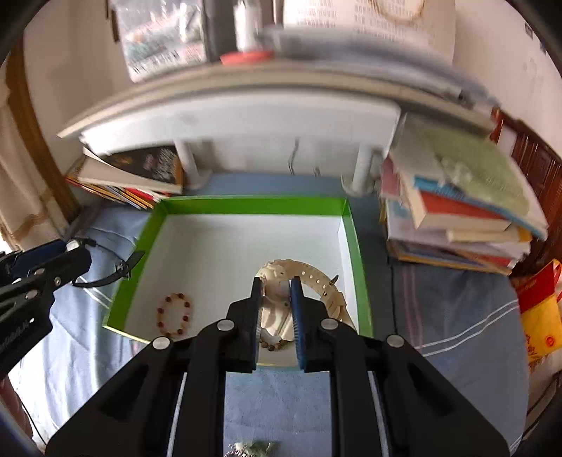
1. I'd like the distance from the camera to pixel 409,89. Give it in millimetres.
About 91 millimetres.
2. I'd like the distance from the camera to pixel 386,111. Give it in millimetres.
About 93 millimetres.
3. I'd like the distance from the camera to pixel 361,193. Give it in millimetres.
About 387 millimetres.
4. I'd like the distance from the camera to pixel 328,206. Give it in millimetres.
About 285 millimetres.
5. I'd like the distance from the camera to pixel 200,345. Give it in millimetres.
About 63 millimetres.
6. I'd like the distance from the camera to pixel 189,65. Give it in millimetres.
About 187 millimetres.
